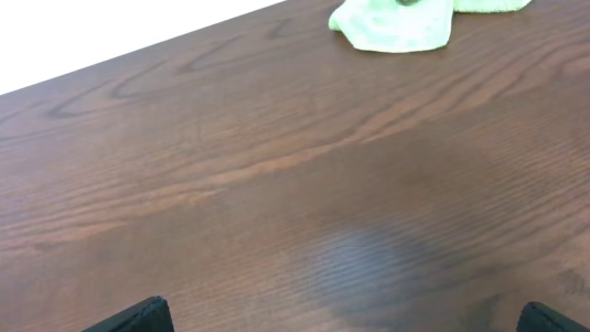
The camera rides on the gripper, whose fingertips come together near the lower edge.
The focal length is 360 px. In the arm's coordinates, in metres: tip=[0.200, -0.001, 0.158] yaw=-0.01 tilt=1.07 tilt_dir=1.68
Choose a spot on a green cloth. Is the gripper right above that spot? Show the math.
Green cloth: pixel (384, 27)
Spot straight below the gripper: below the picture
Offset right in the picture ≈ 0.023 m
Offset up in the picture ≈ 0.403 m
Picture right, in the arm's axes = (cos(yaw), sin(yaw)) = (cos(-0.01), sin(-0.01)) = (1.000, -0.010)
Picture up, in the arm's axes = (-sin(yaw), cos(yaw)) = (0.010, 1.000)
Move = offset right × picture right + offset up × picture up = 0.023 × (1.000, -0.010) + 0.403 × (0.010, 1.000) = (0.027, 0.403) m
Goal = tip + move = (0.200, -0.001) + (0.027, 0.403) = (0.227, 0.402) m
Distance to move = √(0.027² + 0.403²) = 0.404 m
Lined up (within 0.02 m)? 0.404 ≥ 0.02, so no
